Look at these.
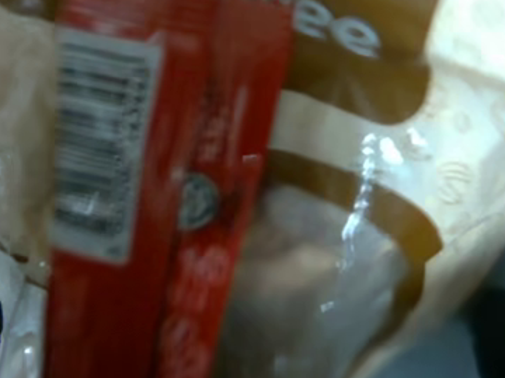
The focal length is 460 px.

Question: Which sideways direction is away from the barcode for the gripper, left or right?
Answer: Right.

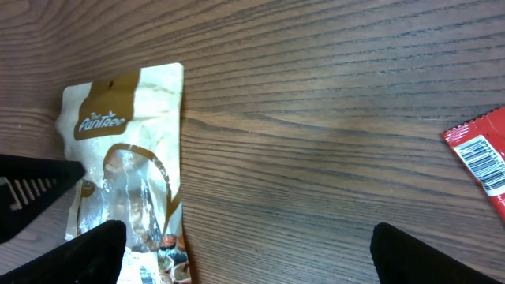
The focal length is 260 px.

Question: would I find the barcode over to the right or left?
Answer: Right.

